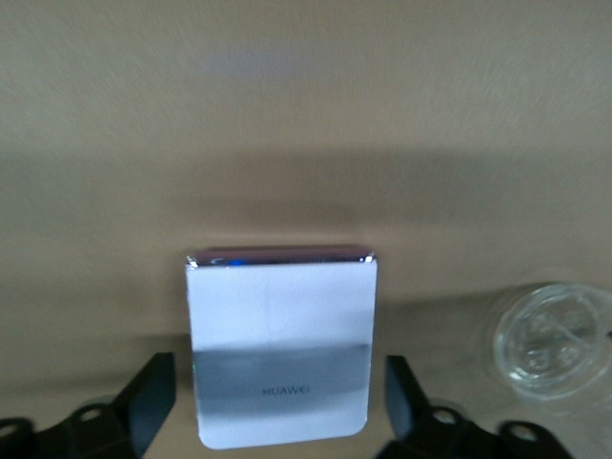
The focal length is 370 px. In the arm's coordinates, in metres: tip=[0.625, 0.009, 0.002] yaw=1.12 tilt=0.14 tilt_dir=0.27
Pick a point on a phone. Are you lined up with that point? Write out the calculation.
Phone: at (281, 344)
Where the gripper would land: (284, 365)
Gap right in the image ≈ -0.001 m
Gap up in the image ≈ 0.016 m
Image right, in the arm's axes = (cos(yaw), sin(yaw)) = (cos(1.12), sin(1.12)) = (0.436, 0.900)
Image up, in the arm's axes = (-sin(yaw), cos(yaw)) = (-0.900, 0.436)
Move = gap right × image right + gap up × image up = -0.001 × (0.436, 0.900) + 0.016 × (-0.900, 0.436) = (-0.015, 0.006) m
Target = tip + move = (0.625, 0.009) + (-0.015, 0.006) = (0.610, 0.015) m
Distance to move = √((-0.015)² + 0.006²) = 0.016 m
Lined up (within 0.02 m)? 0.016 < 0.02, so yes
